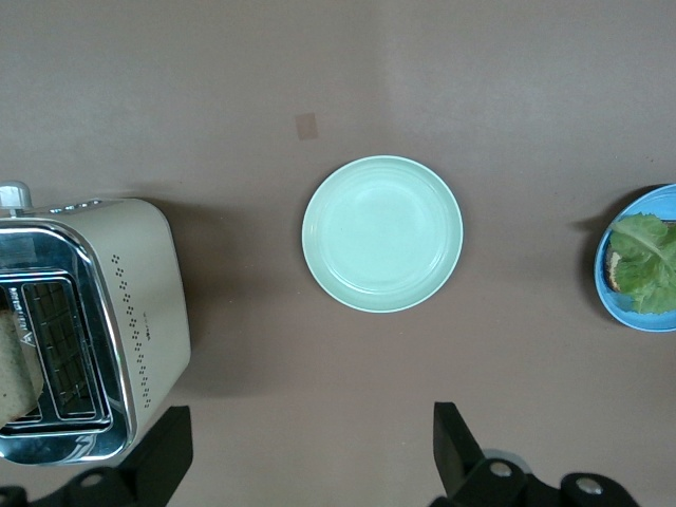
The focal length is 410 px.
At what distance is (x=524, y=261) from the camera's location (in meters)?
0.541

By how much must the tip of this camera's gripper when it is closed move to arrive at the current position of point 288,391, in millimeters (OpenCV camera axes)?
(-66, 131, 428)

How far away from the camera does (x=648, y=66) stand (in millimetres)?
477

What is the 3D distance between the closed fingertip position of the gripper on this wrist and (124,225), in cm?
34.6

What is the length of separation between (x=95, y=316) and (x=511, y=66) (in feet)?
1.696

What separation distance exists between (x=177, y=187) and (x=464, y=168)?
35.9cm

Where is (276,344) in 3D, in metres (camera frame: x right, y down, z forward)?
(-0.091, 0.121, 0.572)

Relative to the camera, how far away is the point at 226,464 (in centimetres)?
62.8

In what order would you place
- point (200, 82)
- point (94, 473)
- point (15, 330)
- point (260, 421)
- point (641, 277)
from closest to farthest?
point (94, 473)
point (15, 330)
point (200, 82)
point (641, 277)
point (260, 421)

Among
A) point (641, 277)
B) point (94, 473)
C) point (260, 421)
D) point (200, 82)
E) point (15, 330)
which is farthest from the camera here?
point (260, 421)

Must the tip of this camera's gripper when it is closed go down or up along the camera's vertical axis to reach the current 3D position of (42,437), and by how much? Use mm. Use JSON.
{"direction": "down", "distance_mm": 114}

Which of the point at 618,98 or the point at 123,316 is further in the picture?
the point at 618,98

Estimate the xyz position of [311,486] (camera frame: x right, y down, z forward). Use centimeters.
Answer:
(-4.8, 35.9, 63.9)

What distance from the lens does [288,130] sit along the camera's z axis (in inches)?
19.52

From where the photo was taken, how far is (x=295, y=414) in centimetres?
60.3

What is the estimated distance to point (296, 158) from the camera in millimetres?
505

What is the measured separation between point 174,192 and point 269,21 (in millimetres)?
233

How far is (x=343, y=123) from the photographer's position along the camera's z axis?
1.619 ft

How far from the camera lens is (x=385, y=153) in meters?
0.504

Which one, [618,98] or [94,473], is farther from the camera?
[618,98]

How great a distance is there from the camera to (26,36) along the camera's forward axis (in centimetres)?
46.8

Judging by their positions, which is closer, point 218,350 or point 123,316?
point 123,316

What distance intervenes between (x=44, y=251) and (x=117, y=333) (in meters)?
0.093

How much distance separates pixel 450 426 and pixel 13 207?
17.65 inches

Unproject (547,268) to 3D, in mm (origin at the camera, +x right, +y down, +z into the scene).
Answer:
(275, 14, 543)

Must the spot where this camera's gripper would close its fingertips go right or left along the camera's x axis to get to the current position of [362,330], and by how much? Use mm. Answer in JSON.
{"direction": "right", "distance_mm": 40}

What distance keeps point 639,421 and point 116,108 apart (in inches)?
33.12
